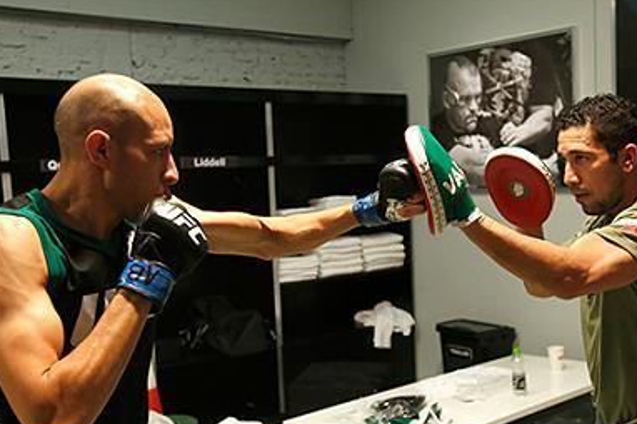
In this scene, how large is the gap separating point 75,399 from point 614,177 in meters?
1.36

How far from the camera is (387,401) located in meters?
3.49

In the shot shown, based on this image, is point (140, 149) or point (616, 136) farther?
point (616, 136)

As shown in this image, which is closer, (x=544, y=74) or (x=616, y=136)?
(x=616, y=136)

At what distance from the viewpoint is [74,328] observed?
160 cm

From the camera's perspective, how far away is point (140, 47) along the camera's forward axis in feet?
16.5

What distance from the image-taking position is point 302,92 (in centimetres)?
477

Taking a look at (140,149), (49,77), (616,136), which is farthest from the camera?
(49,77)

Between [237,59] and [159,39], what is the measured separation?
0.53 metres

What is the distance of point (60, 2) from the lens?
15.1 ft

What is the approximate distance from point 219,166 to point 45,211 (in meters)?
2.72

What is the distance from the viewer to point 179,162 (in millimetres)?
4291

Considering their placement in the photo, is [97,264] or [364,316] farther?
[364,316]

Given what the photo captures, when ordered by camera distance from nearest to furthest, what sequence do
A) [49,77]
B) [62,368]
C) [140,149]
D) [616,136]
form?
[62,368] → [140,149] → [616,136] → [49,77]

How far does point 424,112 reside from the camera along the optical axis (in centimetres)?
520

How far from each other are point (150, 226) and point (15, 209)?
26 centimetres

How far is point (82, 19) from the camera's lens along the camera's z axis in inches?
189

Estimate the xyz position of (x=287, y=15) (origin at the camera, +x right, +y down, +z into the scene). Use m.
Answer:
(-0.19, -1.25, 5.45)

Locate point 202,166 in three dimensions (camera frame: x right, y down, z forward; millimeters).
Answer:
(-579, -228, 4301)

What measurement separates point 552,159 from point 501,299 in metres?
0.90

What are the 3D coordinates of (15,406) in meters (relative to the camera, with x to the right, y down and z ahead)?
(-0.50, 0.32, 1.40)

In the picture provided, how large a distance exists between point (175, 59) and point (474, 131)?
1.83m

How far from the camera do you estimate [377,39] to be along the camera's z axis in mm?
5558
